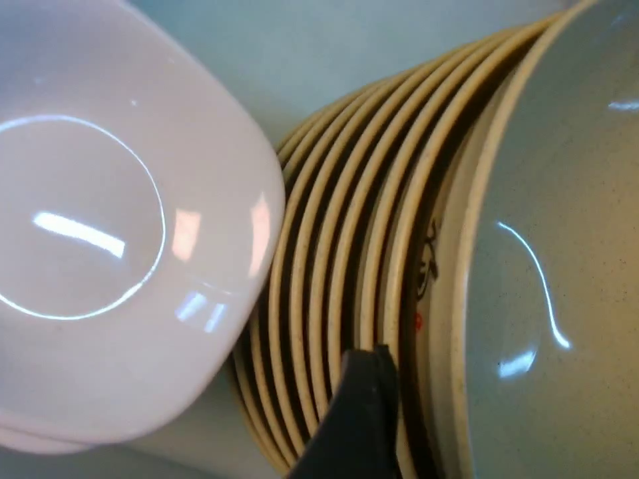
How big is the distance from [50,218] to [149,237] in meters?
0.03

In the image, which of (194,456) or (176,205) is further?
(194,456)

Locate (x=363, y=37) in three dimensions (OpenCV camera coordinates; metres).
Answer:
(0.028, -0.128, 0.383)

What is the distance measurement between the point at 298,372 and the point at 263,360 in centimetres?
2.5

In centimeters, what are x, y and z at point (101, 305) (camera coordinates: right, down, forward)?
(-7.1, 2.1, 19.4)

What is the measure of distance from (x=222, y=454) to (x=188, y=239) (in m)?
0.17

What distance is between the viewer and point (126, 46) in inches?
6.99

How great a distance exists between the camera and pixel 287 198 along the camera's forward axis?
7.54 inches

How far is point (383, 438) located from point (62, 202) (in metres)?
0.14

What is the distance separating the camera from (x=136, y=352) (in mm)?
187

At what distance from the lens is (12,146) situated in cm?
18.4

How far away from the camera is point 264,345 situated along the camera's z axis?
0.19 m

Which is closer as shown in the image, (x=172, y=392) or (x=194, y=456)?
(x=172, y=392)

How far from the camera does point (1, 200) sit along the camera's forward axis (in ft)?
0.60

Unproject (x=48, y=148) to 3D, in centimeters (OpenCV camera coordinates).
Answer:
(-8.5, -2.9, 18.9)

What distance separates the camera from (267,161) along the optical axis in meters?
0.19

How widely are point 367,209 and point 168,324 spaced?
7.8cm

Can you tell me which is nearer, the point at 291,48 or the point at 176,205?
the point at 176,205

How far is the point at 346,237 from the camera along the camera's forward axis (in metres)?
0.15

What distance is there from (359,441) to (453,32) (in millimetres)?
385
